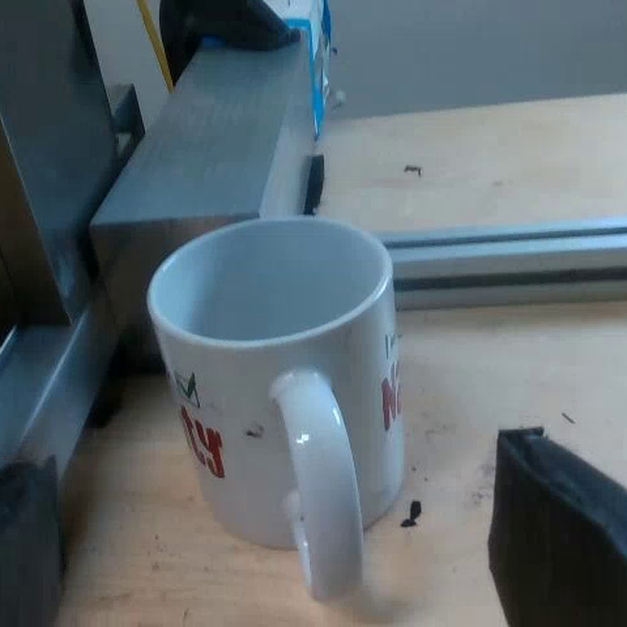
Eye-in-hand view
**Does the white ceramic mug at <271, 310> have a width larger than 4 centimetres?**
yes

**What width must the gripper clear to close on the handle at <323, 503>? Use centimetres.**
1.6 centimetres

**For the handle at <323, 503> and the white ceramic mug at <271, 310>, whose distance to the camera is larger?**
the white ceramic mug

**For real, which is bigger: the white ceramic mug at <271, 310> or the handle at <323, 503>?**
the white ceramic mug

